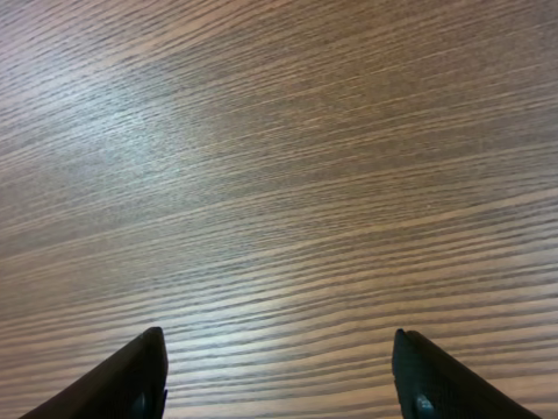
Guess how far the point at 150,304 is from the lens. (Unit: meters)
0.253 meters
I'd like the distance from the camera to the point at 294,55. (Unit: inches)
7.3 inches
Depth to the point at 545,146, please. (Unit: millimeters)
172 millimeters
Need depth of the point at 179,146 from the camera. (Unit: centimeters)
21.3 centimeters
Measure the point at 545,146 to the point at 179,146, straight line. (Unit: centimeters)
18.5 centimeters
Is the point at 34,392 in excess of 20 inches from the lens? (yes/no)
no
